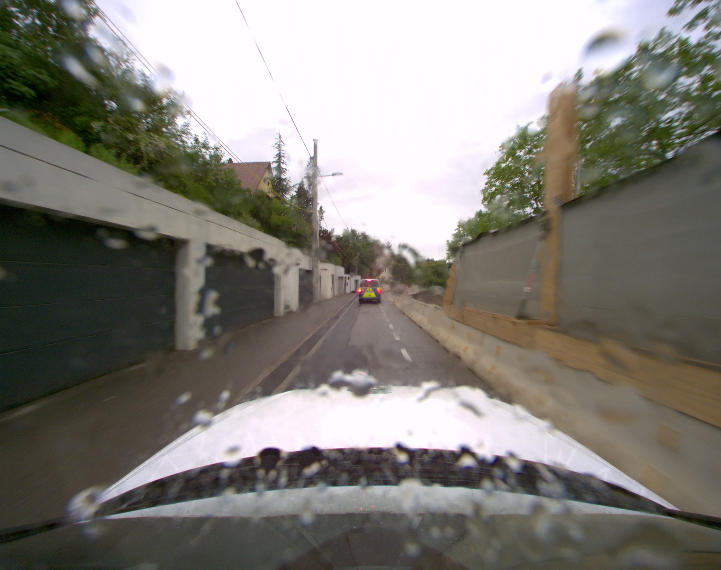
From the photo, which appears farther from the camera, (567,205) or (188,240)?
(188,240)

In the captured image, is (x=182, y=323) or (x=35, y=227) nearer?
(x=35, y=227)

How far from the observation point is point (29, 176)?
2889mm

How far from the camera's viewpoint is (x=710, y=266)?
6.39ft

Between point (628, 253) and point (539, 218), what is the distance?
4.10 feet

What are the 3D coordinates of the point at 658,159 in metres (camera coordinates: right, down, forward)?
(2.48, -1.04, 2.28)

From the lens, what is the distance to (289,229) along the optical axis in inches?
1159

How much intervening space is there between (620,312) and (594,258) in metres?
0.64

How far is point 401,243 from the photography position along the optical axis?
2969 inches

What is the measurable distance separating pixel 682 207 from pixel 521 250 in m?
2.25

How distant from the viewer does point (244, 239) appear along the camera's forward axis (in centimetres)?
786

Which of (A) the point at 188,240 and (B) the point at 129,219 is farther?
(A) the point at 188,240

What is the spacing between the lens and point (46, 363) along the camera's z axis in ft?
10.8

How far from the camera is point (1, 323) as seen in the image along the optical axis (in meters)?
2.74

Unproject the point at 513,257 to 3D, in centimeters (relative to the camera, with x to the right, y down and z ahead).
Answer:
(255, -44, 463)

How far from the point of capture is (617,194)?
2.69 meters

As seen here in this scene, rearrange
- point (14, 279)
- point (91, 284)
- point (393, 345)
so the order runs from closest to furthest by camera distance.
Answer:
point (14, 279), point (91, 284), point (393, 345)

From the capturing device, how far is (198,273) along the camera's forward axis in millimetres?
5783

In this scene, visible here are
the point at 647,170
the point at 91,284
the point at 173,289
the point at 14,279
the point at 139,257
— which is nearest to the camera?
the point at 647,170

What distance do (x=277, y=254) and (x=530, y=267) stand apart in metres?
9.07

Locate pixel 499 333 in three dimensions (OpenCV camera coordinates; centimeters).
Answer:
(207, 76, 417)

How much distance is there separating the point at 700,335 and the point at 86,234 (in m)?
6.69

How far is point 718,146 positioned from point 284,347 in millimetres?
6528
